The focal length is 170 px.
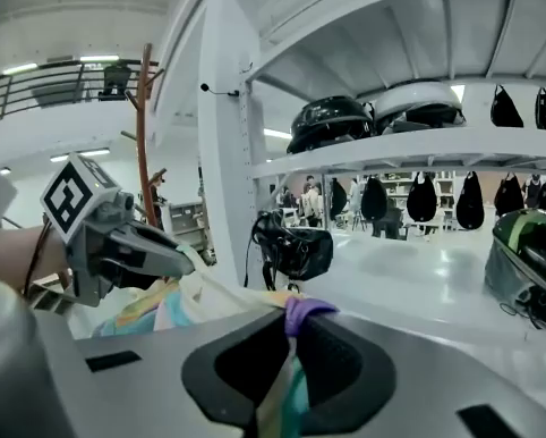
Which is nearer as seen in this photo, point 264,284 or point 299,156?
point 299,156

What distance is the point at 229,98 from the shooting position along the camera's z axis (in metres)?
0.66

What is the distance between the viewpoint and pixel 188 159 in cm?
381.0

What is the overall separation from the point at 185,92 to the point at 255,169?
1962 millimetres

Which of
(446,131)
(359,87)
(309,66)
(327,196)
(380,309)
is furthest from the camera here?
(327,196)

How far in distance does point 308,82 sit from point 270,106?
91.02 inches

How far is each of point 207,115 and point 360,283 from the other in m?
0.92

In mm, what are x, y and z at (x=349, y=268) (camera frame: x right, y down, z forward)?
(301, 199, 621)

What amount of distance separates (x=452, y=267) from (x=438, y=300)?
24.7cm

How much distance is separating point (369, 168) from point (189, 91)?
245.8 cm

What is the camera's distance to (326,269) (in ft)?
2.00

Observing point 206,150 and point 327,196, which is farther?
point 327,196

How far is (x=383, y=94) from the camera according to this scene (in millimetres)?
392

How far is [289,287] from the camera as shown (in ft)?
1.95

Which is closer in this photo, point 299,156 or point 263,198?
point 299,156

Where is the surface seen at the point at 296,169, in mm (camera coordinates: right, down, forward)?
(69, -152, 510)

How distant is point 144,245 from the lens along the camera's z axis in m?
0.17

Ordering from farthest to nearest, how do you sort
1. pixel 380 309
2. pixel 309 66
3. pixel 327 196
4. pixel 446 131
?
pixel 327 196 > pixel 309 66 > pixel 380 309 > pixel 446 131

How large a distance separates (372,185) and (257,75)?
2.672 ft

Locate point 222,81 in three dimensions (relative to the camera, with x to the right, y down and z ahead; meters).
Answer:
(-0.236, -0.595, 0.628)

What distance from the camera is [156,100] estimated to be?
2.04 m

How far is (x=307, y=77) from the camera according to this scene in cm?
64.4

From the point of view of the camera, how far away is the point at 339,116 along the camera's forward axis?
45.3cm
